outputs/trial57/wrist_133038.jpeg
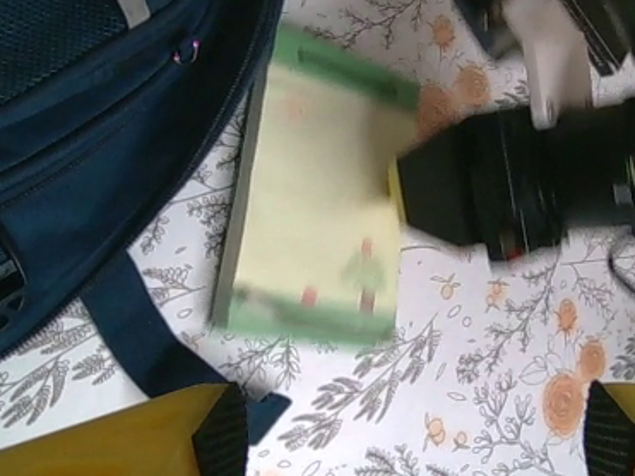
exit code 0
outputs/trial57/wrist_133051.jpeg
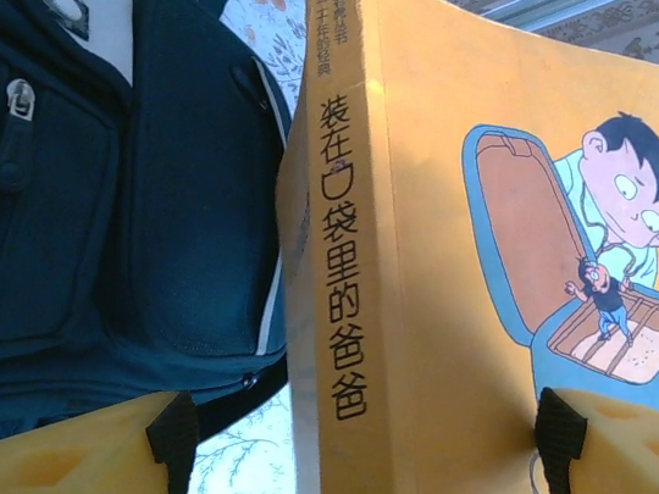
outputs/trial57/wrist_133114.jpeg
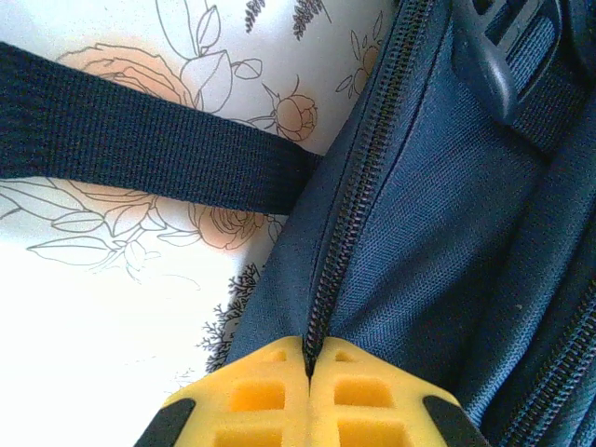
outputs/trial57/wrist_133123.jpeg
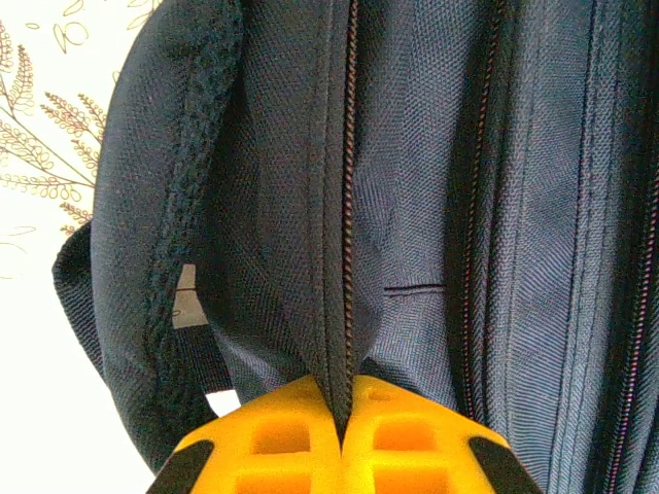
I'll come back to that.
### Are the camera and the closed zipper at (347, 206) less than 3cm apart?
no

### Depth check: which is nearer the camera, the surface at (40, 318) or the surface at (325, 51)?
the surface at (325, 51)

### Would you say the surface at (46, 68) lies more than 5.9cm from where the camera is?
yes

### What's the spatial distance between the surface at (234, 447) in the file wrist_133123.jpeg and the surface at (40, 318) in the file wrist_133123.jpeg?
about 9.4cm

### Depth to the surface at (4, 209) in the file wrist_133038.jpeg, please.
about 22.9cm

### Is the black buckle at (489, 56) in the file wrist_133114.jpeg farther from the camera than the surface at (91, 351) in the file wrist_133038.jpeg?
no

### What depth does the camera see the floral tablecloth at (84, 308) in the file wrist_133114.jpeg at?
about 9.7cm

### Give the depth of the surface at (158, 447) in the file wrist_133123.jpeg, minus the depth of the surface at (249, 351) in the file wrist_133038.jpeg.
-23.2cm

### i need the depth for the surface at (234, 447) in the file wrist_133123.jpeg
about 6.2cm

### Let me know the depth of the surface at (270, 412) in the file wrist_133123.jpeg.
about 7.2cm

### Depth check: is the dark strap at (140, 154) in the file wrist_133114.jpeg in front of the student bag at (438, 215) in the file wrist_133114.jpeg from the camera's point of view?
yes

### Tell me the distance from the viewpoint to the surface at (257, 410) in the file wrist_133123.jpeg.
about 7.2cm

